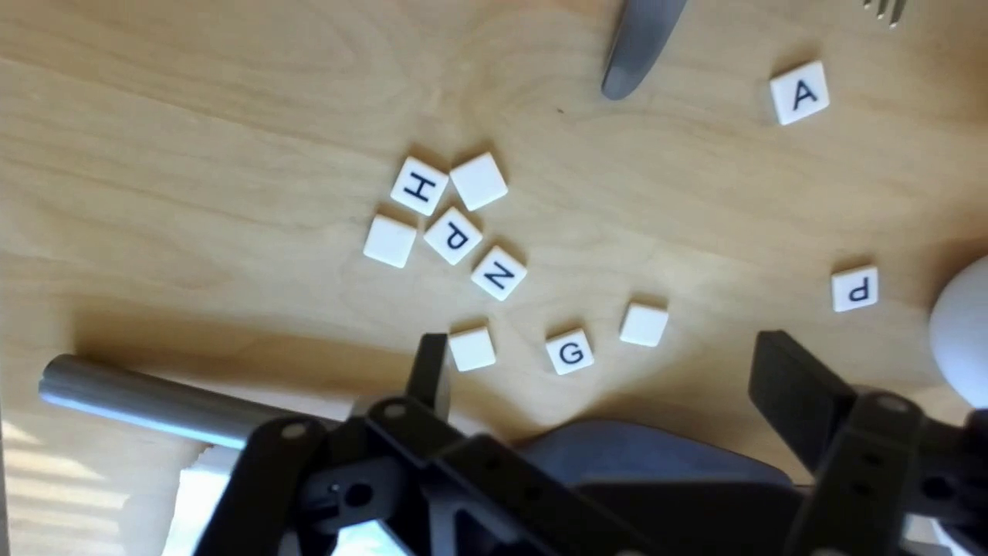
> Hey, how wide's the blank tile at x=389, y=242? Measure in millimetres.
19 millimetres
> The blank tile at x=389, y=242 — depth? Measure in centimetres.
24.2 centimetres
